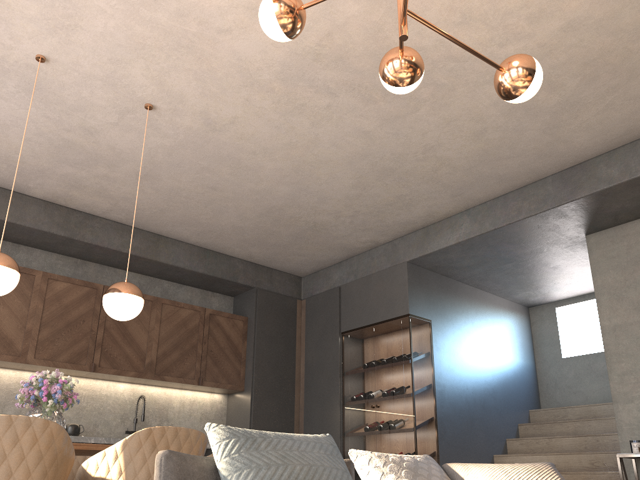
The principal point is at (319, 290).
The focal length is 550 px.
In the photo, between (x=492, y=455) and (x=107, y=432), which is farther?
(x=492, y=455)

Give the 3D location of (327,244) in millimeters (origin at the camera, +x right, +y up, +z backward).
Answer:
(79, 509, -6033)

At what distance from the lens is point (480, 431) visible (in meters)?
5.82

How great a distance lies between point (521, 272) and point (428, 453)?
2.22 m

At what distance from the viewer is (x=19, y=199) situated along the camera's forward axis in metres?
4.98

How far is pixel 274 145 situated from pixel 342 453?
328 centimetres

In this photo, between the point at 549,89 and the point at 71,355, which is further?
the point at 71,355

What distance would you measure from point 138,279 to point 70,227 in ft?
3.40

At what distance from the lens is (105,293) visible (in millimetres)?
3285

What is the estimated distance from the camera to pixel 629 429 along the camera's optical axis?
14.6 feet

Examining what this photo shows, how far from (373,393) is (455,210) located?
6.57 feet

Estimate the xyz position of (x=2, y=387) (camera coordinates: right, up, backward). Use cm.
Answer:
(-286, -87, -496)

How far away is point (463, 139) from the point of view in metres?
4.17

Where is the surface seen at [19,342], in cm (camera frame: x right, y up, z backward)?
(-263, -46, -483)

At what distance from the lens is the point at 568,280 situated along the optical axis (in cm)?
621

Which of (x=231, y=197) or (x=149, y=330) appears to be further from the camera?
(x=149, y=330)

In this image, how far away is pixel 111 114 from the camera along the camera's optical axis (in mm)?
3919

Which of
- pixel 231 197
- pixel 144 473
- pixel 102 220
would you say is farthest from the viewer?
pixel 102 220

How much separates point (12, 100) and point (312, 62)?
2090 mm

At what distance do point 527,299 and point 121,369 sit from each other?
15.7 ft

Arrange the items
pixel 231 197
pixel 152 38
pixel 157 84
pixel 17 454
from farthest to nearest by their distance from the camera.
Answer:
pixel 231 197
pixel 157 84
pixel 152 38
pixel 17 454

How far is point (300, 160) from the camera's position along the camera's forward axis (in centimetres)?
446

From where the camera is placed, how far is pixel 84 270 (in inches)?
225
